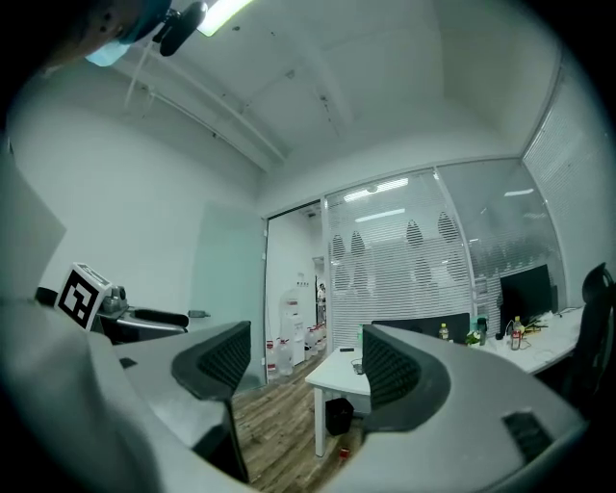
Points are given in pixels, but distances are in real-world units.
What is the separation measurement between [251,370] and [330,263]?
1.56m

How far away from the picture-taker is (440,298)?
2.865 feet

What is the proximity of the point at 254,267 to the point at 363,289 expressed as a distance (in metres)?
1.28

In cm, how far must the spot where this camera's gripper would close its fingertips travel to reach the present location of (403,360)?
7.7

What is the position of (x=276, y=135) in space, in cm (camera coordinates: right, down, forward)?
(-47.8, -179.3, 185.3)

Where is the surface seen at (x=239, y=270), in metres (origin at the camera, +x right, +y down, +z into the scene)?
(-0.801, 0.211, 1.595)

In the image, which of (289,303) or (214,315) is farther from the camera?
(289,303)

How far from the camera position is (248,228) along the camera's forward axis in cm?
177.8

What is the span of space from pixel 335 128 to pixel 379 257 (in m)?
1.73

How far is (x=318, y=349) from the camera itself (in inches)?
101.17

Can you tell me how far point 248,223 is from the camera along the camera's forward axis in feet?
5.88

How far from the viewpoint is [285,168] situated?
207.1cm

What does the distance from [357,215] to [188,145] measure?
88.32 inches

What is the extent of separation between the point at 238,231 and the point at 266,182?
108.5cm

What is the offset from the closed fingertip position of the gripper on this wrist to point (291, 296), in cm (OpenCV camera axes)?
(-27.7, 69.7, 229.2)

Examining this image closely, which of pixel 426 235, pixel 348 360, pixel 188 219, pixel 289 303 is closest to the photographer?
pixel 348 360

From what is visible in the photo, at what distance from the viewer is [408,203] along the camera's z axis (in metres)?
1.16

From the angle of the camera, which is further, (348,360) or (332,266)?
(332,266)

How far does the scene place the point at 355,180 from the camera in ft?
4.70

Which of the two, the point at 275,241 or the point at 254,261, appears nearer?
the point at 254,261

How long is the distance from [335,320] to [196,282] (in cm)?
140.0

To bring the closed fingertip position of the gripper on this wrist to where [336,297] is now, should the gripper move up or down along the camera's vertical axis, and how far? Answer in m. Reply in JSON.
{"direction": "down", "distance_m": 0.374}

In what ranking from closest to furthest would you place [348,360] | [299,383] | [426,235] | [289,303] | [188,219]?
[348,360]
[426,235]
[188,219]
[299,383]
[289,303]

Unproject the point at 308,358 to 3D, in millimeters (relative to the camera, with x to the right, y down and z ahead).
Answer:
(11, 1915, 2266)

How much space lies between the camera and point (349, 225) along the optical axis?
142.8 cm

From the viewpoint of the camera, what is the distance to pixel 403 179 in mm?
1199

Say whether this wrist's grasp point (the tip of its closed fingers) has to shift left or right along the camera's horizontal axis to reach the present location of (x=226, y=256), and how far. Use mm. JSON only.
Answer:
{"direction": "left", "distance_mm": 907}
